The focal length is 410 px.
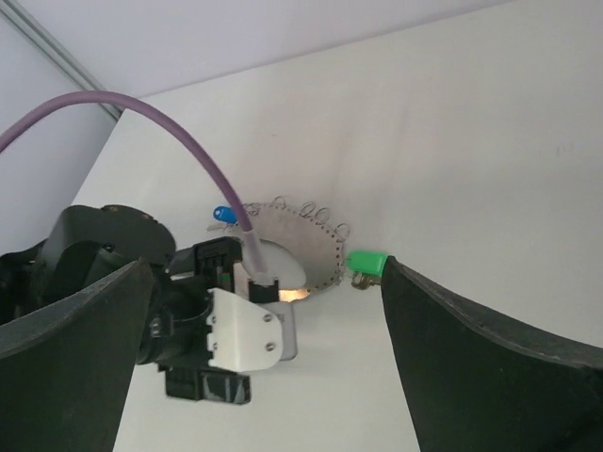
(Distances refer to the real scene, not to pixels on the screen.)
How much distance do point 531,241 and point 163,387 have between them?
41.4 cm

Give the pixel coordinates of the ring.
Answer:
(310, 240)

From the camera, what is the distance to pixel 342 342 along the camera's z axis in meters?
0.402

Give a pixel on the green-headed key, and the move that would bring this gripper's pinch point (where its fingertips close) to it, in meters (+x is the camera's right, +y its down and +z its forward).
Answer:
(367, 262), offset (0.081, 0.020, 0.275)

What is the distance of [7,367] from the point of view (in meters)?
0.064

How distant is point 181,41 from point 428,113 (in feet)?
1.562

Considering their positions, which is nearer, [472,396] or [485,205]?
[472,396]

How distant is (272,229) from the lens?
0.516m

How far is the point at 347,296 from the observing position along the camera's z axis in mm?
426

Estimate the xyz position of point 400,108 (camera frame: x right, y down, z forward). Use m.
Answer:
(0.126, -0.151, 0.533)

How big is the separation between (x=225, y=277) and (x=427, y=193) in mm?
246

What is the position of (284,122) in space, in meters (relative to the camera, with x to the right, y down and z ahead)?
(-0.028, -0.157, 0.620)

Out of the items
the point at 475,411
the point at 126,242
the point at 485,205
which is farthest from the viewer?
the point at 485,205

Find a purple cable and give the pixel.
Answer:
[156, 114]

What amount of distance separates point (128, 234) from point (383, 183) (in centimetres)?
32.1

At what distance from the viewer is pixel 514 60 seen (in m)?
0.495

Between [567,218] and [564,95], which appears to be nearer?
[567,218]

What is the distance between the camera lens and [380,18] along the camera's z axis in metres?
0.613

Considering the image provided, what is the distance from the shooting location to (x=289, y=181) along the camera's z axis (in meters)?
0.548

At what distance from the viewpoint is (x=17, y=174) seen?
744 mm
